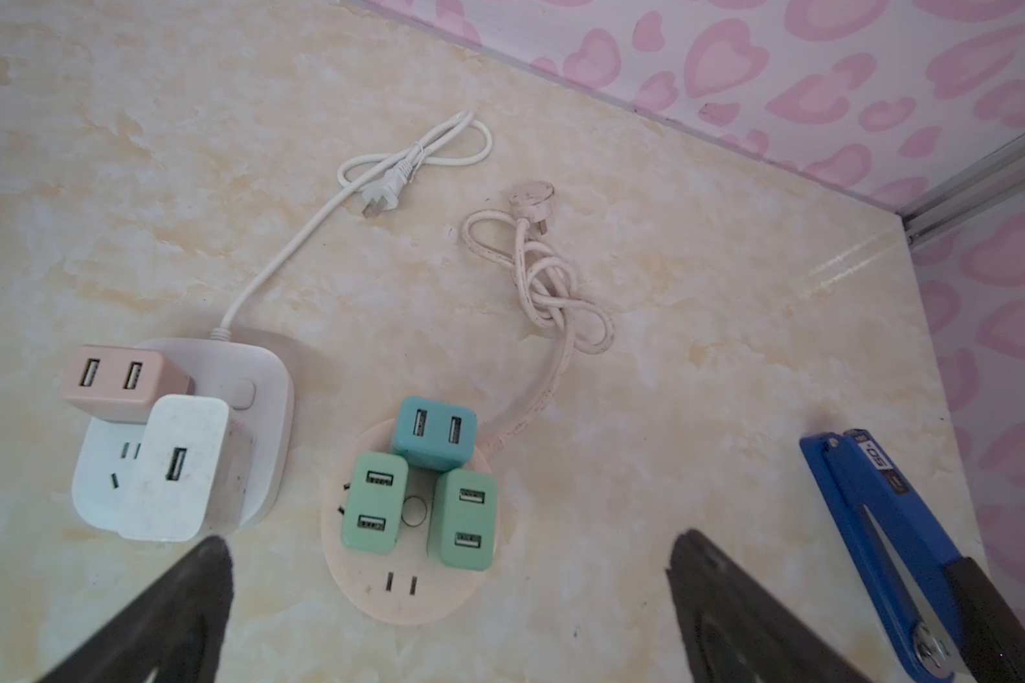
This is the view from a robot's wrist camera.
Input: Suppose the teal adapter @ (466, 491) and the white plug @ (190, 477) trade spots. Would the teal adapter then be the one farther left in the image?
Output: yes
Input: If the left half of the photo were blacked out, could you still see the white plug?
Output: no
Input: Looking from the camera, should the label 'the teal adapter is on the left of the white power strip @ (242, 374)' be rejected?
Output: yes
Input: In a right-to-left scan of the image, is the white power strip met before or after the midpoint?
Output: after
Input: If the image is read out row by row starting from the top, is the teal adapter reached after the white power strip?
Output: yes
